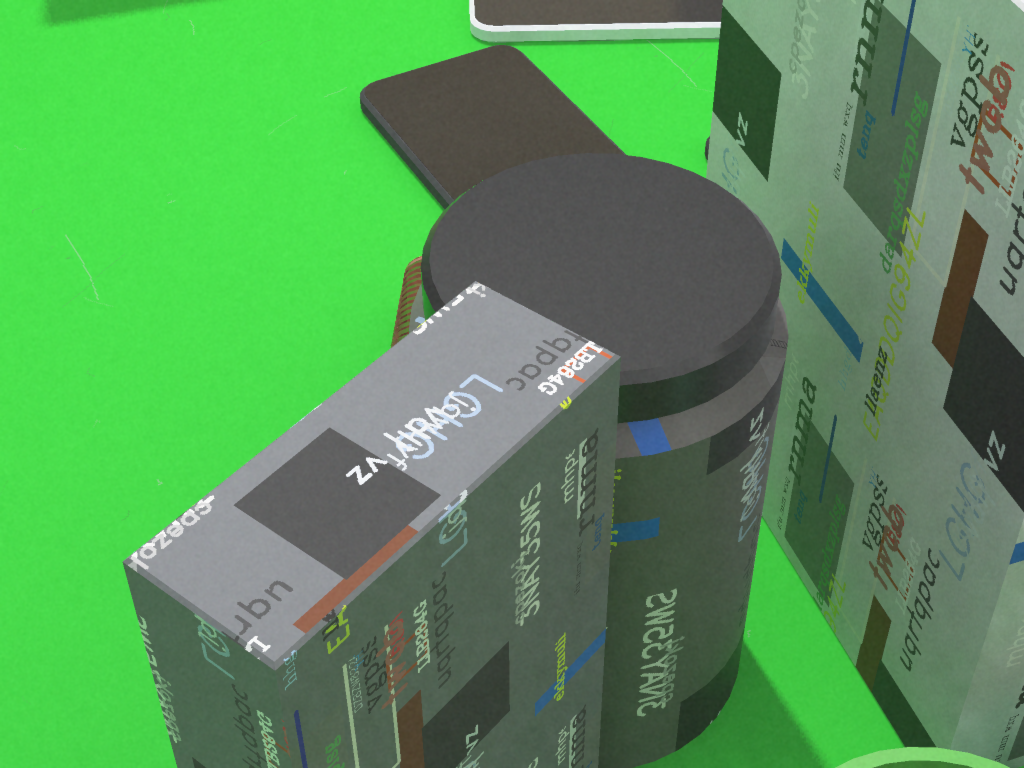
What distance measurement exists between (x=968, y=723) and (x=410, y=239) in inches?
11.01

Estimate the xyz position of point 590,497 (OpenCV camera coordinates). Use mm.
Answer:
(16, 22, 320)

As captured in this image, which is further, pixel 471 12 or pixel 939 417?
pixel 471 12

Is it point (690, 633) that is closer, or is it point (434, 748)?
point (434, 748)

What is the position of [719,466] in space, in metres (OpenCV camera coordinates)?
(0.046, 0.018, 0.356)

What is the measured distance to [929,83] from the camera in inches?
13.54

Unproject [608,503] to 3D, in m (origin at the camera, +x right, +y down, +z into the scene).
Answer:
(0.020, 0.024, 0.329)

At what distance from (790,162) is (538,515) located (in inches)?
6.10

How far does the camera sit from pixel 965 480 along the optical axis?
0.37 metres

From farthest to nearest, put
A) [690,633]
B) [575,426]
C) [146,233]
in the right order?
[146,233] → [690,633] → [575,426]

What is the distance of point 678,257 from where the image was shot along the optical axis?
0.36 m

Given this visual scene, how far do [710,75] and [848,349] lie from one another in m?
0.29

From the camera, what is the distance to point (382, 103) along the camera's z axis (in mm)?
644

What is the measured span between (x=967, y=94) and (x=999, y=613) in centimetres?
12.1

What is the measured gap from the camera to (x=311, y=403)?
1.749 ft

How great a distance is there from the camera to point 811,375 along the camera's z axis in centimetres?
43.7

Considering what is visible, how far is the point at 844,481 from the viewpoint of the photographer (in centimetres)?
43.3

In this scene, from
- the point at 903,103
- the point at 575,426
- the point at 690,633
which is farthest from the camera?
the point at 690,633

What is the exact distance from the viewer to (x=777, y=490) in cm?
47.9

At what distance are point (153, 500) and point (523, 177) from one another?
18.8 centimetres

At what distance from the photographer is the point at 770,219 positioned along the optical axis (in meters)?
0.44

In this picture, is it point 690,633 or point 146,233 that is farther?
point 146,233
